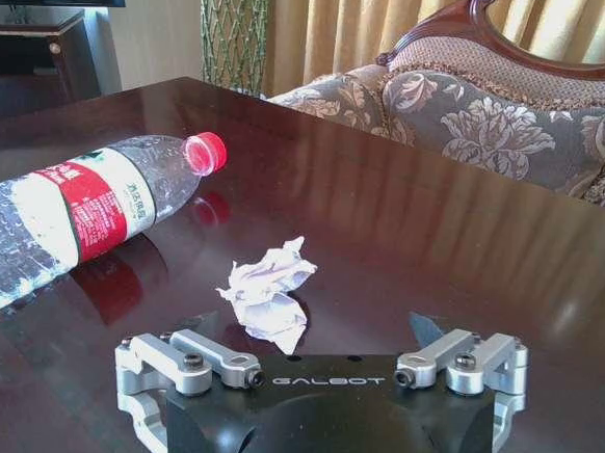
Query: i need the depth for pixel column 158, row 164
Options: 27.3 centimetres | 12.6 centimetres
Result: 27.3 centimetres
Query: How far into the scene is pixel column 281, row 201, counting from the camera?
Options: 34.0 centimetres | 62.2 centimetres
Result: 34.0 centimetres
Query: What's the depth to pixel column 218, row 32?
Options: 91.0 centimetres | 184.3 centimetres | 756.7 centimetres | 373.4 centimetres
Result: 184.3 centimetres
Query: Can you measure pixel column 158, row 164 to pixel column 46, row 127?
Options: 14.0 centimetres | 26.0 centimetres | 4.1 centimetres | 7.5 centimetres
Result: 26.0 centimetres
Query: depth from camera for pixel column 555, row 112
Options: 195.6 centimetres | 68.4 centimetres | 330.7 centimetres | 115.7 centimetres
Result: 115.7 centimetres
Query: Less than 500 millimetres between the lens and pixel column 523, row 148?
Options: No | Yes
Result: No
